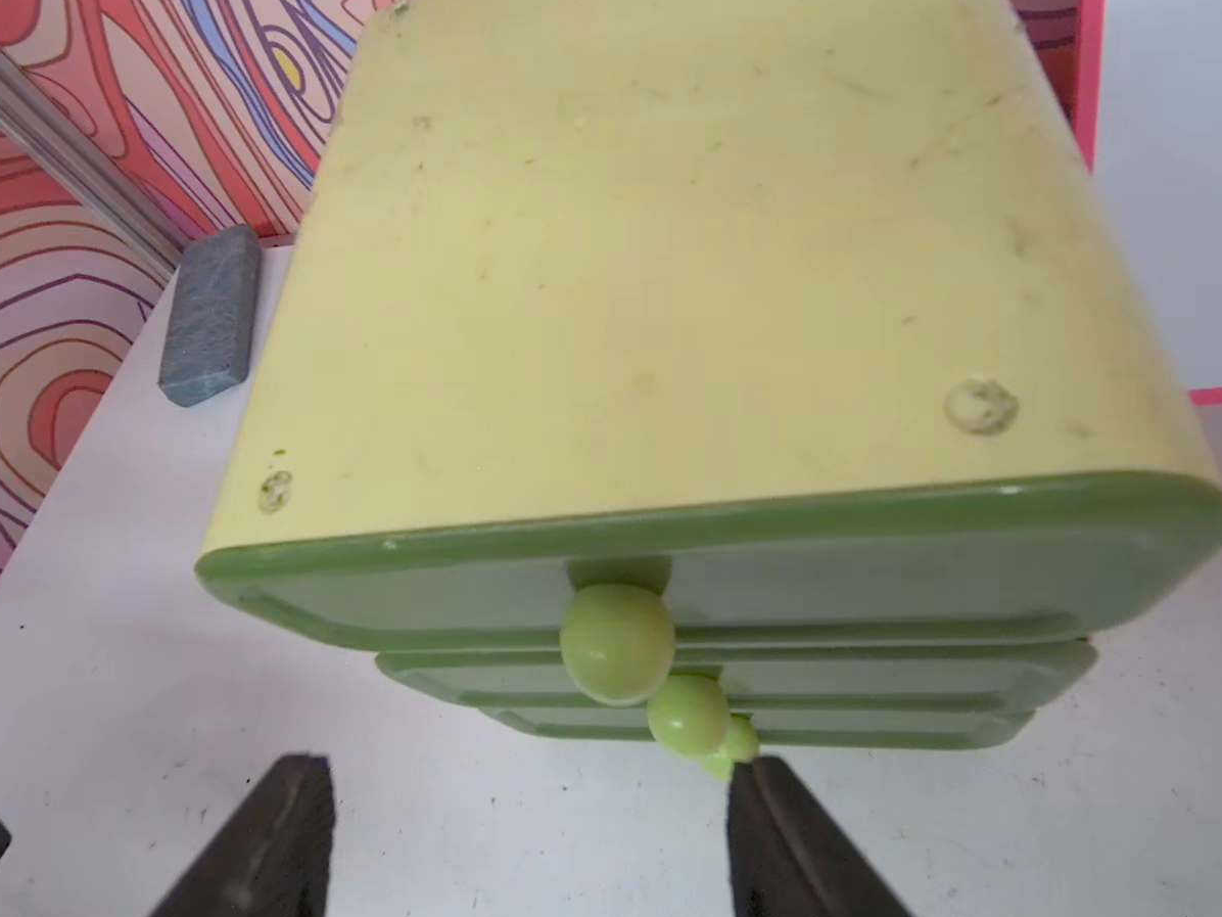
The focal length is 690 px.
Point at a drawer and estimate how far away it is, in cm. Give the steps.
Position in the image: (698, 219)
Opposite edges: (211, 592), (1096, 195)
Size in pixels = √((1096 - 211)² + (592 - 195)²) = 970 px
Physical size ≈ 19.2 cm
Distance from the camera = focal length · physical size / size in pixels = 690 · 19.2 / 970 = 13.7 cm
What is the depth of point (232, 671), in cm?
42.5
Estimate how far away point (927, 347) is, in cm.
11.4
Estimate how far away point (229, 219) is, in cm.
69.3
